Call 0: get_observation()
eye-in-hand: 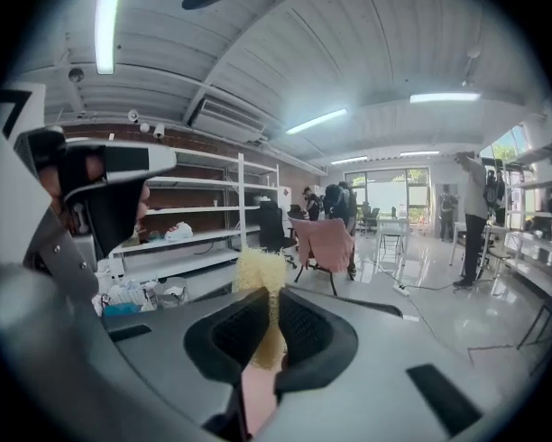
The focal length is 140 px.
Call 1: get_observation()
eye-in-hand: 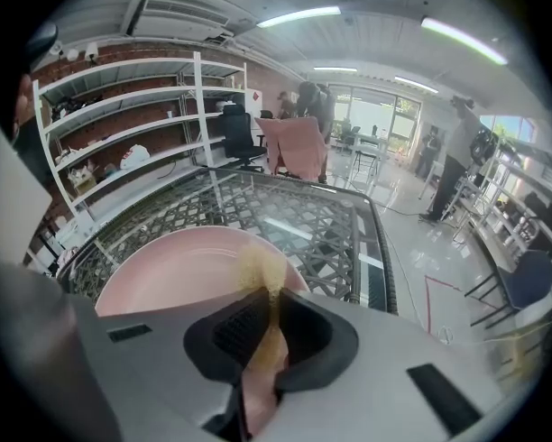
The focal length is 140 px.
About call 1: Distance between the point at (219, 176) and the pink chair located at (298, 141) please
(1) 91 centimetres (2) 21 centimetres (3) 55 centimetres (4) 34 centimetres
(1) 91 centimetres
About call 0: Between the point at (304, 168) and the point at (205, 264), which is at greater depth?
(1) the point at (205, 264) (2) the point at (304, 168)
(2) the point at (304, 168)
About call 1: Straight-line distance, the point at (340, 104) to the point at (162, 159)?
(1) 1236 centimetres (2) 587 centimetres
(2) 587 centimetres
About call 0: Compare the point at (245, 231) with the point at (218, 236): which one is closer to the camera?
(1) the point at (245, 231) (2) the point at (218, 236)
(2) the point at (218, 236)
